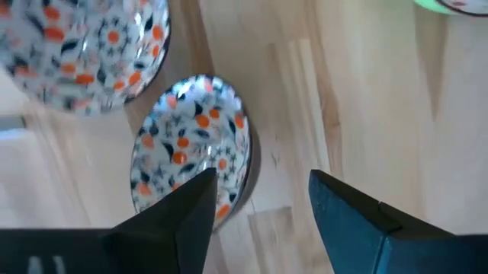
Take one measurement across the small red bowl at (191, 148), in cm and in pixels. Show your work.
Physical size ≈ 11.4 cm
Edges: (137, 135), (260, 164)
Size in pixels = sqrt((260 - 137)^2 + (164 - 135)^2) = 126 px
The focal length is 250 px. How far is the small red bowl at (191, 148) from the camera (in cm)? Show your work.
Distance = focal length * physical size / size in pixels = 250 * 11.4 / 126 = 22.6 cm
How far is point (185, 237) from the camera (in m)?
0.063
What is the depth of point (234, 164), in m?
0.219
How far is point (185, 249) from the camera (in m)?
0.064
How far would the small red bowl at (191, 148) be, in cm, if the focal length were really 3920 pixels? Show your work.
Distance = focal length * physical size / size in pixels = 3920 * 11.4 / 126 = 354.7 cm
